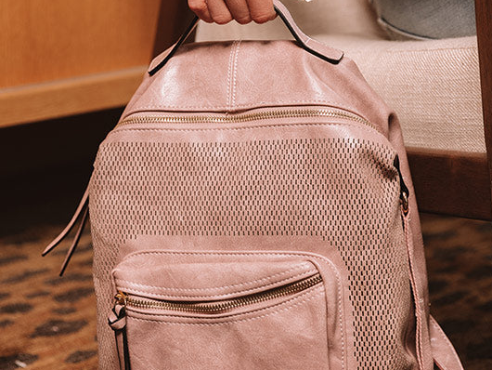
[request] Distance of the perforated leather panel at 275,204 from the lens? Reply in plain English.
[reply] I'd estimate 101.7cm.
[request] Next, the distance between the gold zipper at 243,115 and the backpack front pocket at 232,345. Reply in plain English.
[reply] About 17.5cm, straight-line.
